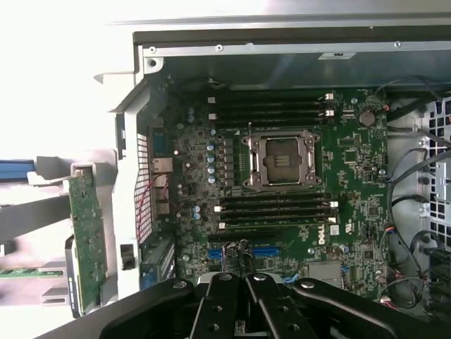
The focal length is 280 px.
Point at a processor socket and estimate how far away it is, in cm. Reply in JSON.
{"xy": [282, 155], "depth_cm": 35.8}
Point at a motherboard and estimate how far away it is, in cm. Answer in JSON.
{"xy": [277, 169], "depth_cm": 35.8}
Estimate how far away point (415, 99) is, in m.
0.38
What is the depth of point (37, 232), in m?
0.37
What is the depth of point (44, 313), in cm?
37.8
